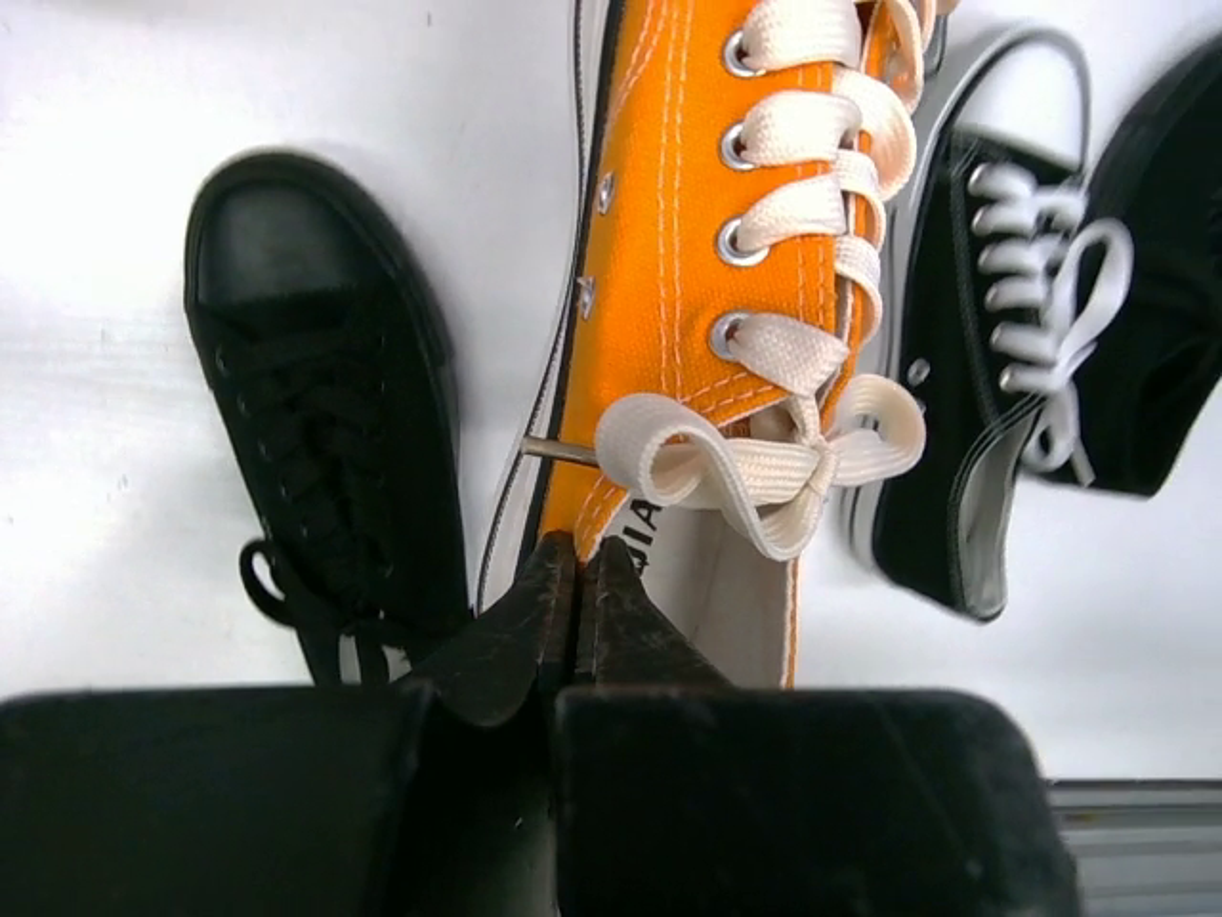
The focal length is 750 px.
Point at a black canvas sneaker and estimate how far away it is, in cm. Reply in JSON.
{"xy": [990, 333], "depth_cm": 30.4}
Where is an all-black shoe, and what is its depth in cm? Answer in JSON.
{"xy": [316, 329], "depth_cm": 26.1}
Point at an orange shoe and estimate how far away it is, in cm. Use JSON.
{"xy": [749, 142], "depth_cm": 12.5}
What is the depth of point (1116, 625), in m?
0.430
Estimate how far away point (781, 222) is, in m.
0.123
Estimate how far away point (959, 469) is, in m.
0.317
